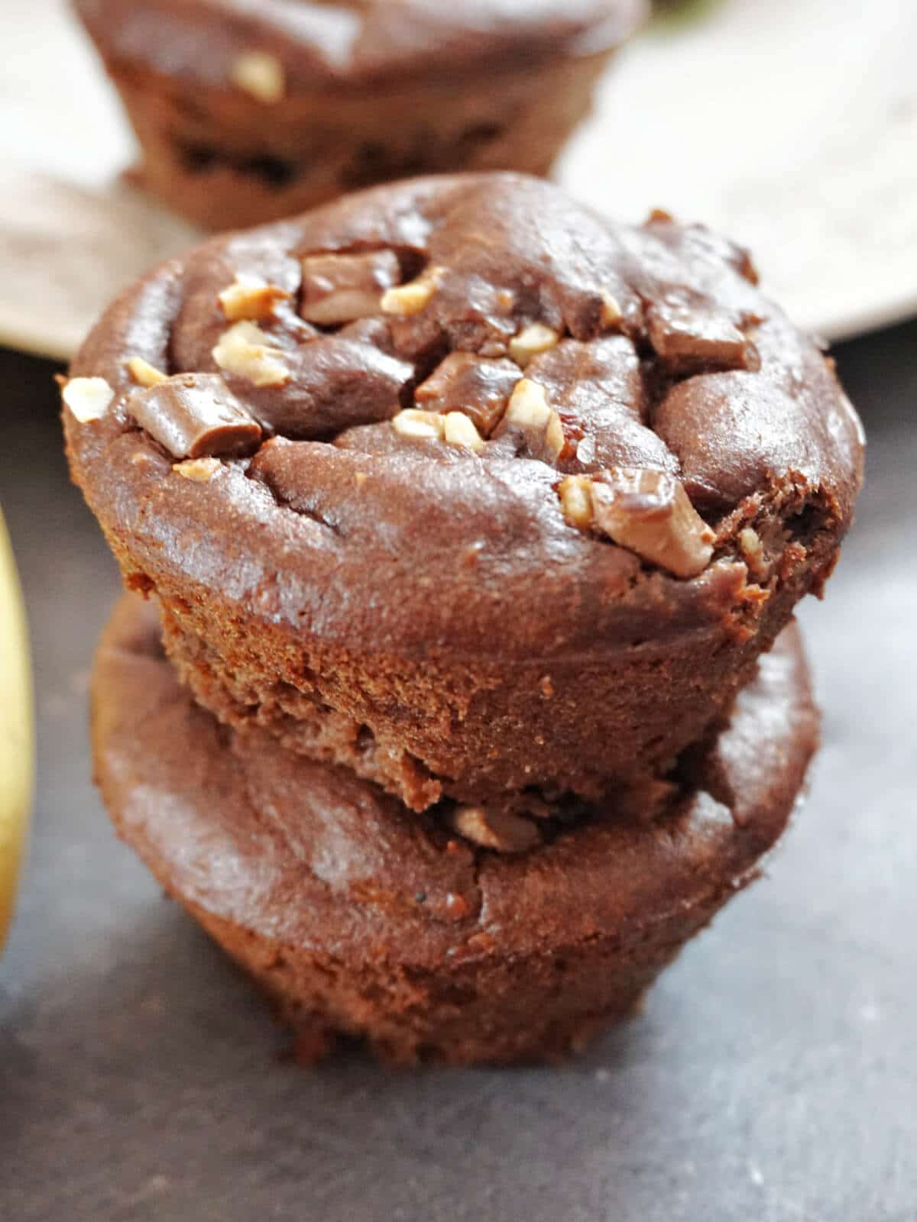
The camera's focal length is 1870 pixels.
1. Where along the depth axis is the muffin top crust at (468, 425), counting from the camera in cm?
16.2
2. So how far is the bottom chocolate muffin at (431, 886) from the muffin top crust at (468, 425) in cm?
4.3
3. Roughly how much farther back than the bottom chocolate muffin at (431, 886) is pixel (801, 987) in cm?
3.5
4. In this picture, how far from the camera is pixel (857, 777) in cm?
23.1
